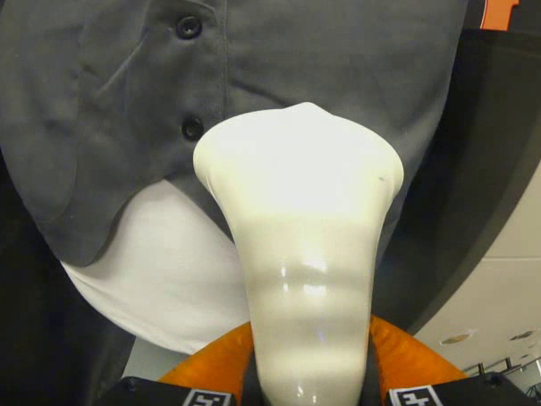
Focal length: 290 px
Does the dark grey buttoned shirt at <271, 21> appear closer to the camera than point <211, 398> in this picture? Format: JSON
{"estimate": false}

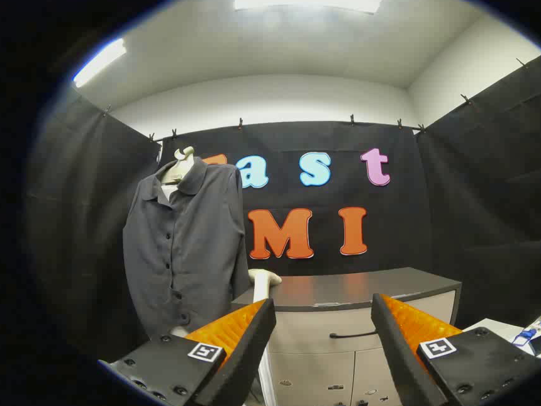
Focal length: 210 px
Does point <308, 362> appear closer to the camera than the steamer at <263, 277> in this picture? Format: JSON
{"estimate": true}

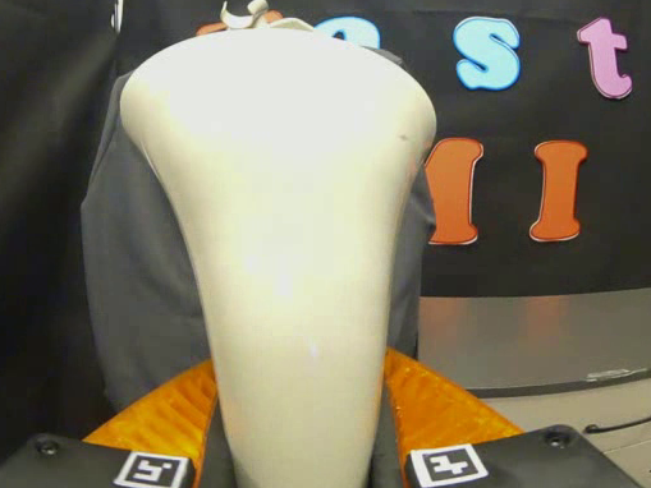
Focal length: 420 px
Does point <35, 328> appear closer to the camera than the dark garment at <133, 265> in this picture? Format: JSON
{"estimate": false}

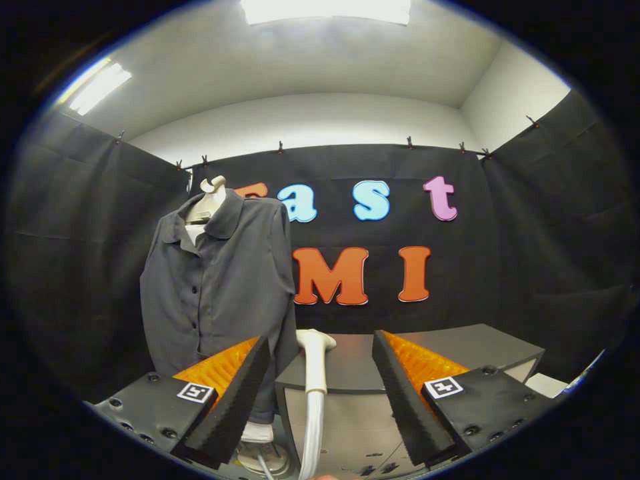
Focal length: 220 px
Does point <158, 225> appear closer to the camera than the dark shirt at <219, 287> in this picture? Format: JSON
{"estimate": false}

